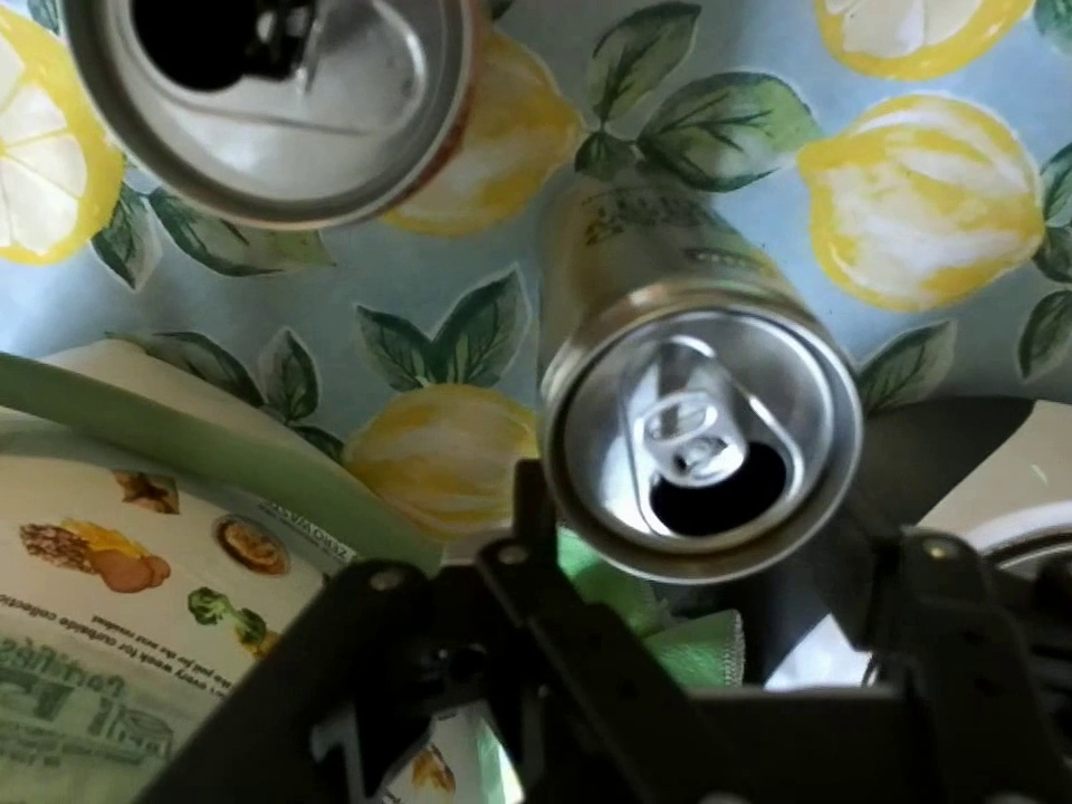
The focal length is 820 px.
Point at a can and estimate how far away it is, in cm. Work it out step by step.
Location: (281, 102)
Opposite edges: (101, 114), (463, 114)
Size in the image = 463 - 101 = 362 px
Real size ~ 5.0 cm
Distance = focal length * real size / size in the image = 820 * 5.0 / 362 = 11.3 cm
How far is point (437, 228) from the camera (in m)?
0.272
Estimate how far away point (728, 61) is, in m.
0.253
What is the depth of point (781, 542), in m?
0.148
